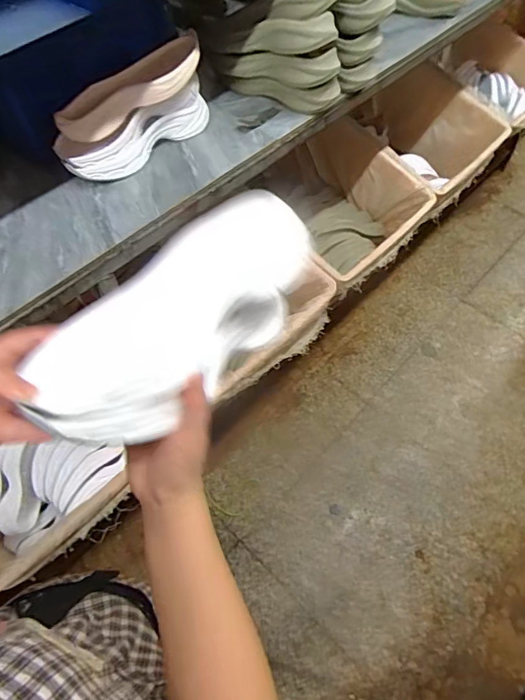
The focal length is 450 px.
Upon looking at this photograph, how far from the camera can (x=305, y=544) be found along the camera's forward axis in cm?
133.8

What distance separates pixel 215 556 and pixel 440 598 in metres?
1.160

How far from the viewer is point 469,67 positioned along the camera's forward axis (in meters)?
1.839

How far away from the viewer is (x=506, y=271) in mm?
1885

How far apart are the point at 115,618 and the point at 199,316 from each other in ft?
1.118

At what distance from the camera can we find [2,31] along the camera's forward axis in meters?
1.046

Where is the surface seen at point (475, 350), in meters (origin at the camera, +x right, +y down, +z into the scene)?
(0.800, 0.001, 1.685)

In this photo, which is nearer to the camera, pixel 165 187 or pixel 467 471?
pixel 165 187

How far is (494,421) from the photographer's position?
151.8 centimetres

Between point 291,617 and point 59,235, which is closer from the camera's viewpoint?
point 59,235

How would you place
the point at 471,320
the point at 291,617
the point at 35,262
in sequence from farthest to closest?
the point at 471,320, the point at 291,617, the point at 35,262

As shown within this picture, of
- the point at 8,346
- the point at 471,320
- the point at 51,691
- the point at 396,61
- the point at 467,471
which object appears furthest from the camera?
the point at 471,320

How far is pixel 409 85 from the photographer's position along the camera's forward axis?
177.0 centimetres

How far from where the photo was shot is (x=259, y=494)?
4.667 ft

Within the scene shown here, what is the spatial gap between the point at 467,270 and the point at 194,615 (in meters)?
1.883

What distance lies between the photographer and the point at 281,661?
119.1 centimetres

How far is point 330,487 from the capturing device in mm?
1419

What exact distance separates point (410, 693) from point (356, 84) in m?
1.423

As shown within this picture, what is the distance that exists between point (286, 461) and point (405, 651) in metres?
0.603

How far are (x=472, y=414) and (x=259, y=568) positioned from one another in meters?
0.871

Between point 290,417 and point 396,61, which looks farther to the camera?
point 290,417

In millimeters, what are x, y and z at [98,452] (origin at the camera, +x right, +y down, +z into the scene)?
(-373, 233, 1020)

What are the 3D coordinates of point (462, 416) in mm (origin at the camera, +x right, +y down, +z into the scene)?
(685, 227, 1540)
